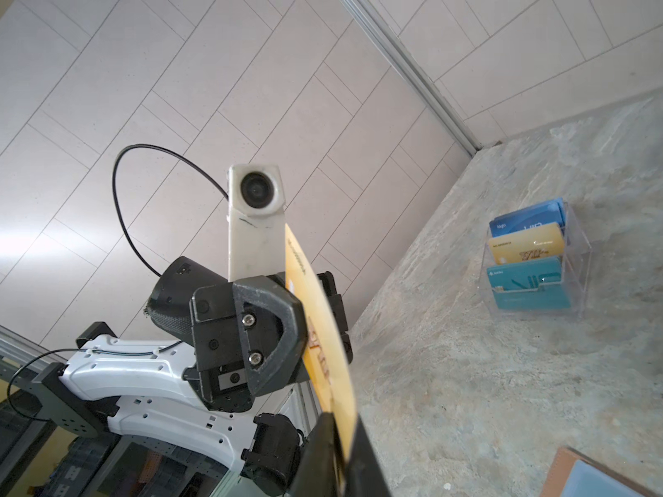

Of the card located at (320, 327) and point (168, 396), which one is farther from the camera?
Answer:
point (168, 396)
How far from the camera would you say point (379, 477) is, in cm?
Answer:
6
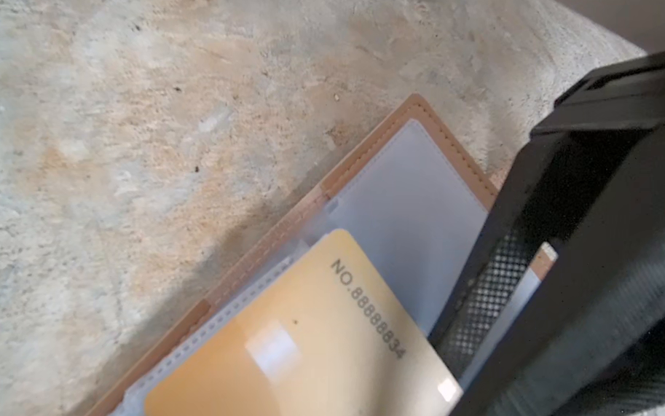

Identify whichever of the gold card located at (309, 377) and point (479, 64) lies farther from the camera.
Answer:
point (479, 64)
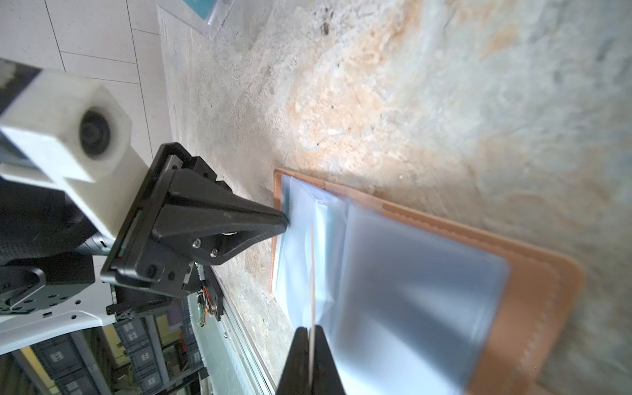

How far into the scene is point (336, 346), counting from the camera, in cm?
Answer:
13
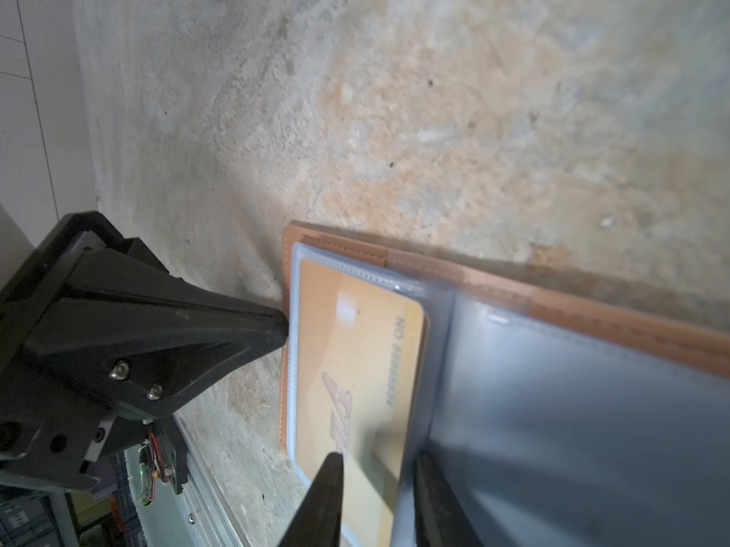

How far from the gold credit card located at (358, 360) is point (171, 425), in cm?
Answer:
31
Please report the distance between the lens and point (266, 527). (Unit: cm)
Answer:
19
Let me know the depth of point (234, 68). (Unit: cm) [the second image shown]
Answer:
14
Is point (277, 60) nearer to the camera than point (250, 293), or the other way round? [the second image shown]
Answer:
point (250, 293)
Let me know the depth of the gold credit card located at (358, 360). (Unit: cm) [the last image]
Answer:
10
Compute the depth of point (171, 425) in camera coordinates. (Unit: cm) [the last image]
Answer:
31
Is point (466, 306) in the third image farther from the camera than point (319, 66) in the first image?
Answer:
No
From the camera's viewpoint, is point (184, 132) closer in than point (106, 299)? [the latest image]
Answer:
No
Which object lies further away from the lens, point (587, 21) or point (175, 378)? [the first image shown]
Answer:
point (587, 21)
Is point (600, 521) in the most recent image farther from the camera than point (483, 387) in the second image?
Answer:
No
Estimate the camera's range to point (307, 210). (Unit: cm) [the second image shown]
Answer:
14
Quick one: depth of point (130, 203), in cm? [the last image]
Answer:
33
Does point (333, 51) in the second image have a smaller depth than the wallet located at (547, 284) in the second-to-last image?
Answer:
No
